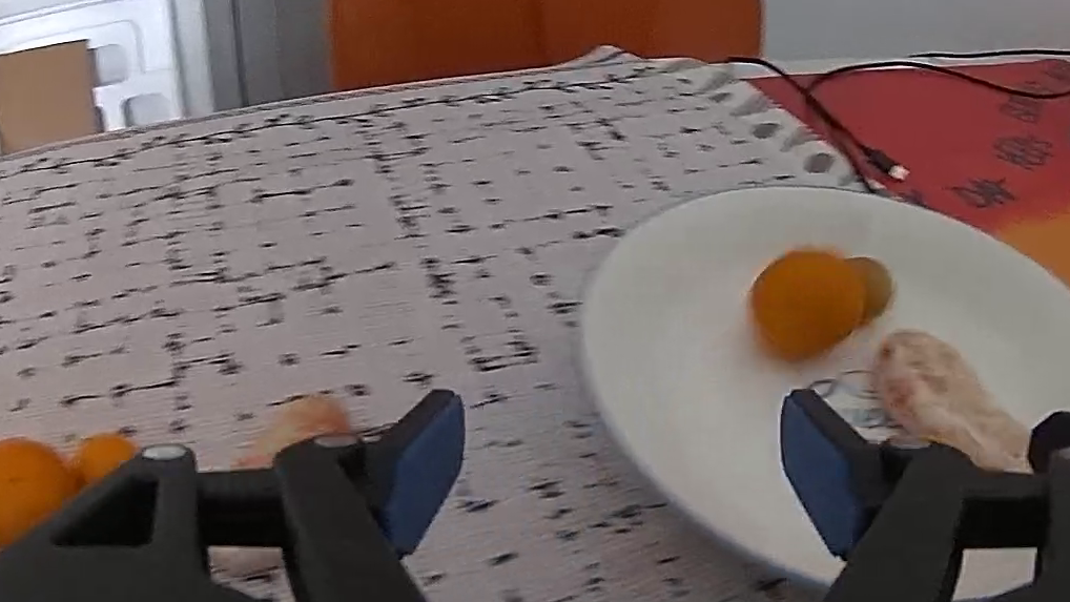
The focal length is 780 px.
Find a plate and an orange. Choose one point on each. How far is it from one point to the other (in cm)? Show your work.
Plate: pixel (688, 393), depth ≈ 26.3 cm
Orange: pixel (805, 298), depth ≈ 27.6 cm
Gap across the image ≈ 5.3 cm
Depth gap = 27.6 - 26.3 = 1.3 cm
Total distance = √(gap across the image² + depth gap²) = √(5.3² + 1.3²) = 5.5 cm
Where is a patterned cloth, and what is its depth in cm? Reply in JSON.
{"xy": [163, 284], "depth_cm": 28.8}
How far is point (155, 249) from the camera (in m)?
0.31
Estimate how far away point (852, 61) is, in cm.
63.4
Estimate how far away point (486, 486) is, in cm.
23.1
